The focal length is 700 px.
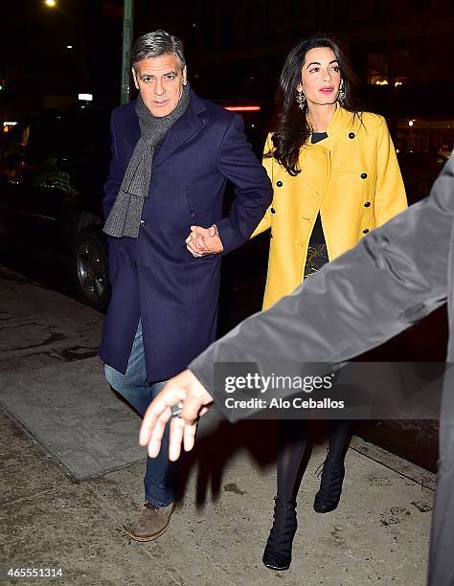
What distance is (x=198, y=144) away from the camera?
2.99 metres

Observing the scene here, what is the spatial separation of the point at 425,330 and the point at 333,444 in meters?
3.60

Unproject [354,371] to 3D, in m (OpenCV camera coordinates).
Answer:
(0.64, 0.40, 3.53)

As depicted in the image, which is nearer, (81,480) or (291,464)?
(291,464)

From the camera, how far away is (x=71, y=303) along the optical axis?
23.1 feet

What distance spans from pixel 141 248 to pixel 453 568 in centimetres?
202

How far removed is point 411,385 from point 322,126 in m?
2.60

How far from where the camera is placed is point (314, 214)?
123 inches

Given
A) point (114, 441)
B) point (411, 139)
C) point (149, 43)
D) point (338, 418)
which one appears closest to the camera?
point (149, 43)

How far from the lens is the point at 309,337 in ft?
4.81

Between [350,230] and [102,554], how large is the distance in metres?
1.76

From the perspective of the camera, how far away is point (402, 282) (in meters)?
1.42

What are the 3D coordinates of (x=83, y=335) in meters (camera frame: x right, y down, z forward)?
(-1.22, 0.36, 5.99)

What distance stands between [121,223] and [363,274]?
1.77 metres

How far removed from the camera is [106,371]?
325 centimetres

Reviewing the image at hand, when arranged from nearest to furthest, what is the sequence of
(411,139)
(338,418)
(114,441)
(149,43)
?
(149,43) < (338,418) < (114,441) < (411,139)

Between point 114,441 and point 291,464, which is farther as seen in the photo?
point 114,441

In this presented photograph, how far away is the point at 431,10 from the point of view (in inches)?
1079

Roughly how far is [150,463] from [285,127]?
1658 millimetres

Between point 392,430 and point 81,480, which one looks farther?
point 392,430

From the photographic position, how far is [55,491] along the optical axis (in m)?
3.48

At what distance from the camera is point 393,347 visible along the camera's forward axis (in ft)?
11.4

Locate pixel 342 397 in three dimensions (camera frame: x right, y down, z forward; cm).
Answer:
(61, 56, 373)
